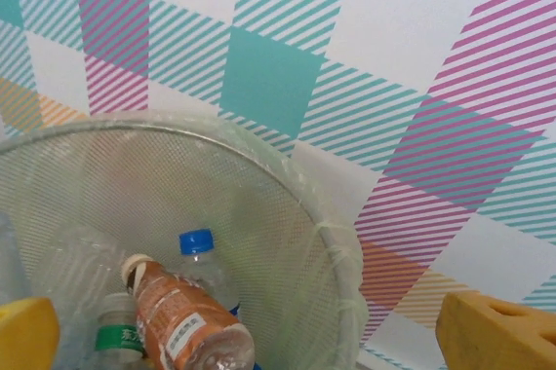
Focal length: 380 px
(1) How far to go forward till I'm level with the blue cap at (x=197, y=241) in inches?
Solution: roughly 8.5 in
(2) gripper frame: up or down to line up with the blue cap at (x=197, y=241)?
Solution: down
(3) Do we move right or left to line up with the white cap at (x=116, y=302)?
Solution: left
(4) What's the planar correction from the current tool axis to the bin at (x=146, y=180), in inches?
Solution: left: 3.3 in; down: 3.2 in
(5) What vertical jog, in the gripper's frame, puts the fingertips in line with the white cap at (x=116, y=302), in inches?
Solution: down: 6.9 in
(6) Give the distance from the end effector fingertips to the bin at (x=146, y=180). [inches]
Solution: roughly 10.1 in
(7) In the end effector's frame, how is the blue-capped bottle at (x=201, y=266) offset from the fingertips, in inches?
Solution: left: 1.5 in; down: 6.1 in; forward: 8.0 in
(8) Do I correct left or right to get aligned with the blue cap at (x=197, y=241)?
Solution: left
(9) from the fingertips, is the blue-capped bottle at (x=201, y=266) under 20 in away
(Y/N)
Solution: Y
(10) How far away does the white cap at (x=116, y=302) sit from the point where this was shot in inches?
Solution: roughly 13.1 in
